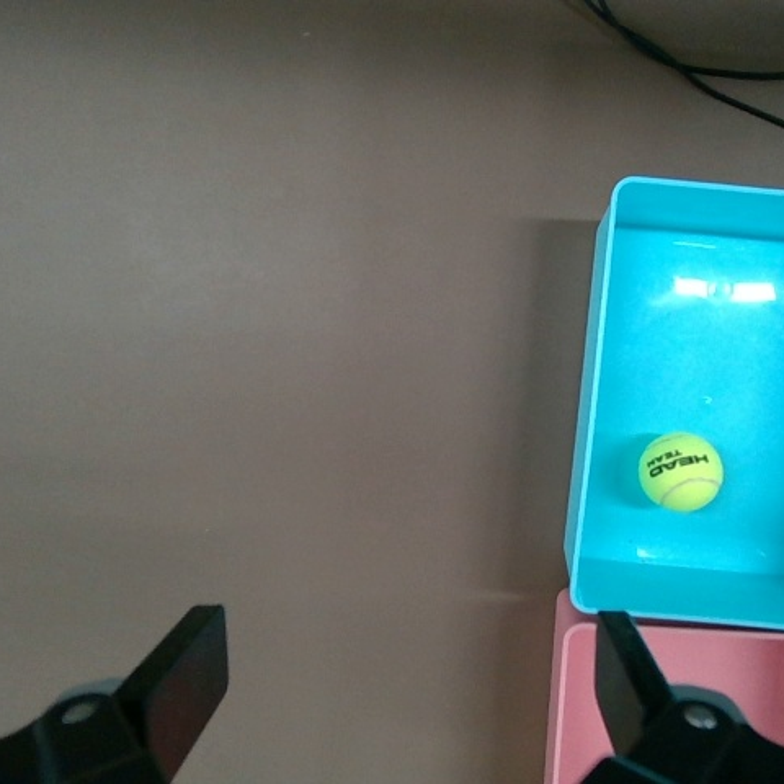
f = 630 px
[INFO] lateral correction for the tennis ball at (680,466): Right.
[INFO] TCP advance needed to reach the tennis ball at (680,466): 333 millimeters.
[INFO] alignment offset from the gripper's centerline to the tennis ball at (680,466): Right: 190 millimeters; down: 36 millimeters.
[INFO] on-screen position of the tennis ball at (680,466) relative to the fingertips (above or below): Above.
